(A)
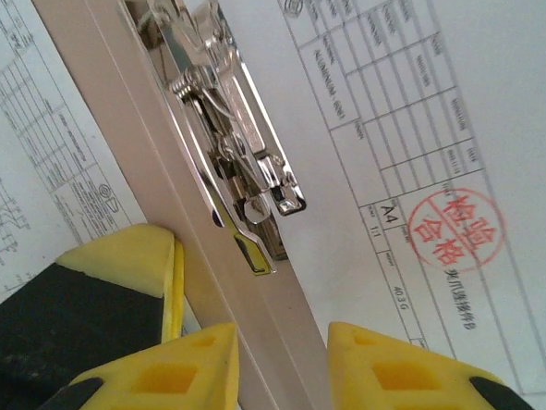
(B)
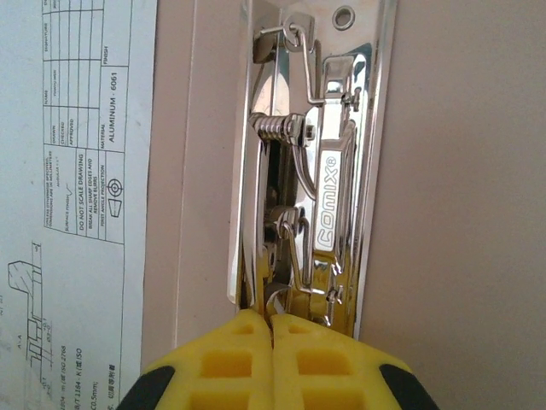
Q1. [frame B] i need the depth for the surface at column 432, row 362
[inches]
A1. approximately 3.1 in

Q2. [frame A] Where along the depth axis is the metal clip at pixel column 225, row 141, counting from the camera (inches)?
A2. approximately 4.7 in

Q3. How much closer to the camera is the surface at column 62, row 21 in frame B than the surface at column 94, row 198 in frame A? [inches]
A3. 1.8 in

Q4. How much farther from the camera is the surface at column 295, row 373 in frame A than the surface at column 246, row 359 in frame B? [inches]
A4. 2.8 in

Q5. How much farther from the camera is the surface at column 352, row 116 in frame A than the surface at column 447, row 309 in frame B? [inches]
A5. 1.0 in

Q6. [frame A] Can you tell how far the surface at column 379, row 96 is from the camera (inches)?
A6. approximately 3.9 in

